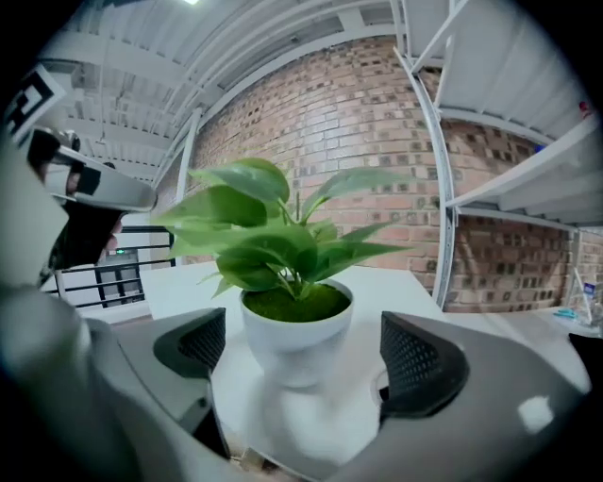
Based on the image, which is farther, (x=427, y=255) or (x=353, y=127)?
(x=353, y=127)

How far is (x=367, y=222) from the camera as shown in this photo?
1.808ft

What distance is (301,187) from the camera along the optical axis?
0.696m

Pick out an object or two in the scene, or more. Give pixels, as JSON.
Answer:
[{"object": "white pot", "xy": [293, 335]}]

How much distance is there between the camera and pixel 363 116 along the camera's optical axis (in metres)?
0.519

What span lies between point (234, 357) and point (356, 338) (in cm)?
17.0

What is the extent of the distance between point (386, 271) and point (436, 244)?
0.226 metres

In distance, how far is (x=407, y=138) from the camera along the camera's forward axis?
1.445 ft

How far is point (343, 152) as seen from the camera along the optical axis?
58.4 cm

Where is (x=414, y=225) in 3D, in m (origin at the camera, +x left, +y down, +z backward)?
(-0.435, -0.058, -0.461)

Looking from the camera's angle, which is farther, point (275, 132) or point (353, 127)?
point (275, 132)

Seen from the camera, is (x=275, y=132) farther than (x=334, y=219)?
Yes

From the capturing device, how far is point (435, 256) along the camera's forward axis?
42.2cm

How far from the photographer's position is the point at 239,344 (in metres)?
0.164

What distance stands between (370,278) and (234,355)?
41.6 centimetres

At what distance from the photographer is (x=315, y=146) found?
64.9 centimetres

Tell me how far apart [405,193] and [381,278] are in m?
0.347

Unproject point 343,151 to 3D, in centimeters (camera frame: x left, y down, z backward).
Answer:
(-19.2, -41.6, -58.4)
